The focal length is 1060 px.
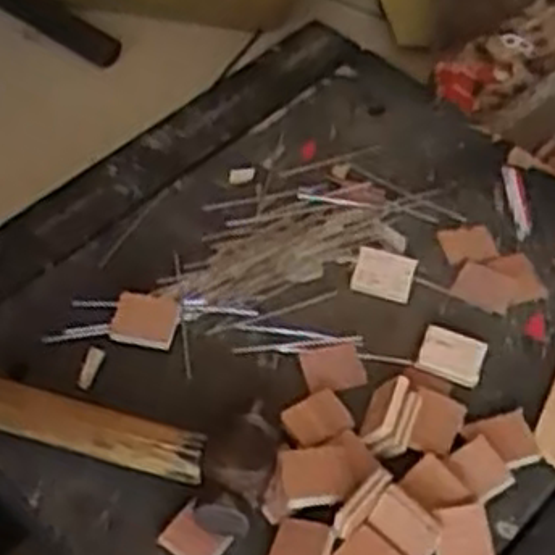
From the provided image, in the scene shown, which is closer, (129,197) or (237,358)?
(237,358)

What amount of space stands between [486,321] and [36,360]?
183mm

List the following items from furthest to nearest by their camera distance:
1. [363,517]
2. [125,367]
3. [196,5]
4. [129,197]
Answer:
[196,5], [129,197], [125,367], [363,517]

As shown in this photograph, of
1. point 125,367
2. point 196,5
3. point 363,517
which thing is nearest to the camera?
point 363,517

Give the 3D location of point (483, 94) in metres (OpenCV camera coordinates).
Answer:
(0.109, -0.097, 0.566)

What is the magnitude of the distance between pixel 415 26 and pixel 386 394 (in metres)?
0.492

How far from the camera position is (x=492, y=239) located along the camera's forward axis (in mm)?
474

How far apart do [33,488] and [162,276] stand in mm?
104

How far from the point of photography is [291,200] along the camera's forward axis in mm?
472

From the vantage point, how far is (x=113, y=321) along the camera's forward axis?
42.1 cm

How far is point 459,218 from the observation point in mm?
472

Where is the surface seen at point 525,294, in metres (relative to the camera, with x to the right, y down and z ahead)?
(0.104, 0.007, 0.452)

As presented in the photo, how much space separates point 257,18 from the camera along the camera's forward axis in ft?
2.675

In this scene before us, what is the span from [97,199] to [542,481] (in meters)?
0.216

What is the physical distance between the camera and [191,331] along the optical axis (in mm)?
425

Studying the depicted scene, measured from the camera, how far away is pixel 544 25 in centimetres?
61.3

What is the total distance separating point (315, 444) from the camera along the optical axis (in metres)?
0.390

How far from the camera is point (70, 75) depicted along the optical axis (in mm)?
811

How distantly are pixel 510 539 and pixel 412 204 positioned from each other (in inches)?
6.19

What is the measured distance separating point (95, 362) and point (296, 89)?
0.171 meters

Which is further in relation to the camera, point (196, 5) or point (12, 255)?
point (196, 5)

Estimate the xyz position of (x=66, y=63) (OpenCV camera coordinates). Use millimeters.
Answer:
(-164, -166, 814)

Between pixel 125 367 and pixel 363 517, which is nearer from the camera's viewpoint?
pixel 363 517
